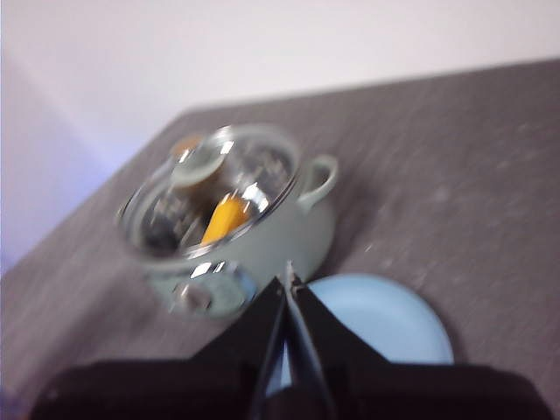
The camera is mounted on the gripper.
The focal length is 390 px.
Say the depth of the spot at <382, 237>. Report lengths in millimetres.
494 mm.
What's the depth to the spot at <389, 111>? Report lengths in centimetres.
70.2 cm.
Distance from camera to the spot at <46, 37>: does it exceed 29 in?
Yes.
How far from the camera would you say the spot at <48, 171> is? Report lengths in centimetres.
134.5 cm.
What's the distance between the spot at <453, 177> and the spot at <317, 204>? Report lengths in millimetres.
208 mm.
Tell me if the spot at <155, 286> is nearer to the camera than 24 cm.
No.
